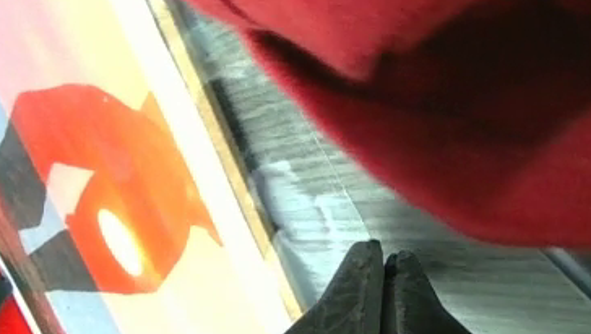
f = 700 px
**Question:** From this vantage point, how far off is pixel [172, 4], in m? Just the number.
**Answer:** 0.173

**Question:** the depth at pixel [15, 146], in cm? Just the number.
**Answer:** 31.8

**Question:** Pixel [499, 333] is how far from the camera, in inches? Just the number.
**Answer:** 5.4

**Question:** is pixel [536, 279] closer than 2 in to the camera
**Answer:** No.

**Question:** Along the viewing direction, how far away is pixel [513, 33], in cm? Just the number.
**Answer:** 8.5

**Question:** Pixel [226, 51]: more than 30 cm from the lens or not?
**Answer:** No.

